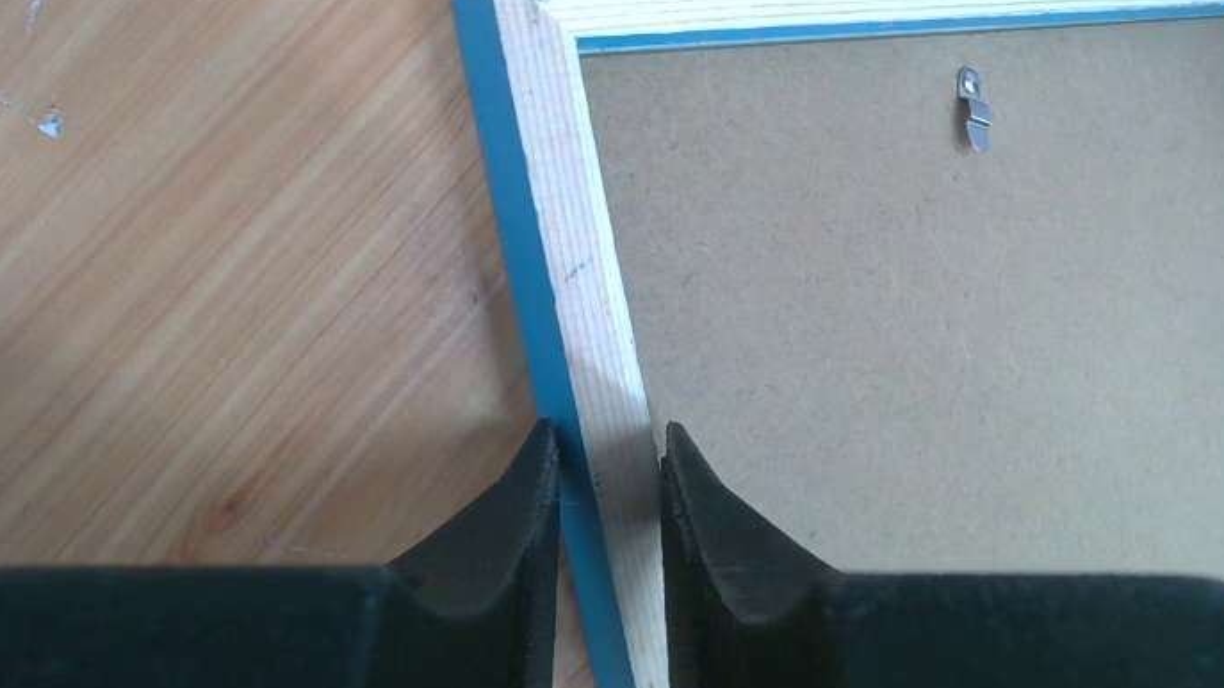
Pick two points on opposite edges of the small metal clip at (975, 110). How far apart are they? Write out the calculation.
Actual size ~ 2.2 cm
Edges: (967, 66), (984, 150)
Size in the image = sqrt((984 - 967)**2 + (150 - 66)**2) = 86 px
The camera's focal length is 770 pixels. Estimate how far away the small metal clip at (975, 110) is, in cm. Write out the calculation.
Depth = focal length * actual size / size in the image = 770 * 2.2 / 86 = 19.7 cm
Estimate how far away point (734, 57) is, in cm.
16.7
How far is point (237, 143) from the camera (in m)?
0.13
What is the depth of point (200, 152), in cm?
12.5
